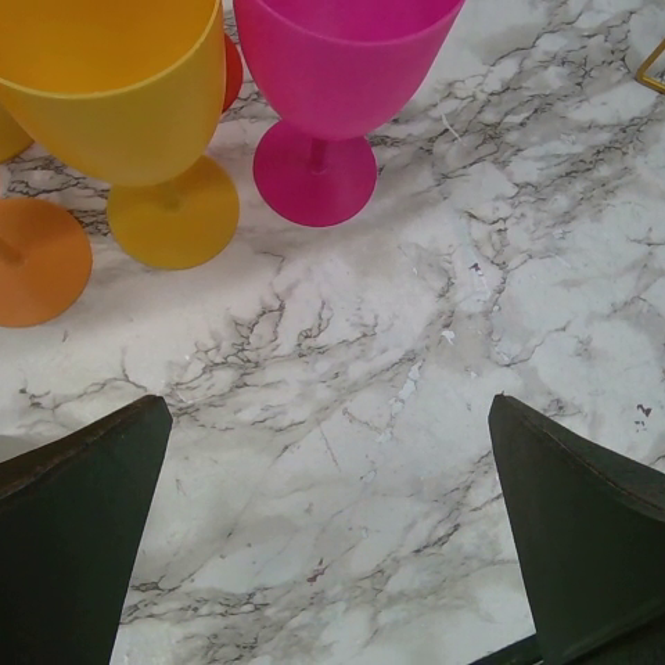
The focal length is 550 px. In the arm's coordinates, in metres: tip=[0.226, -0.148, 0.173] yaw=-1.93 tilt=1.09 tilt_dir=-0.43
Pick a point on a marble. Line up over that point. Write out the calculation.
Marble: at (568, 245)
Where the gripper would land: (301, 432)
Gap right in the picture ~ 0.169 m
Gap up in the picture ~ 0.120 m
Picture right, in the arm's axes = (cos(yaw), sin(yaw)) = (cos(-1.93), sin(-1.93)) = (-0.352, -0.936)
Picture up, in the arm's axes = (-sin(yaw), cos(yaw)) = (0.936, -0.352)
Move = gap right * picture right + gap up * picture up = 0.169 * (-0.352, -0.936) + 0.120 * (0.936, -0.352) = (0.053, -0.200) m
Goal = tip + move = (0.226, -0.148) + (0.053, -0.200) = (0.279, -0.348) m
Distance to move = sqrt(0.053**2 + (-0.200)**2) = 0.207 m
Lined up before moving (within 0.02 m)? 0.207 >= 0.02, so no
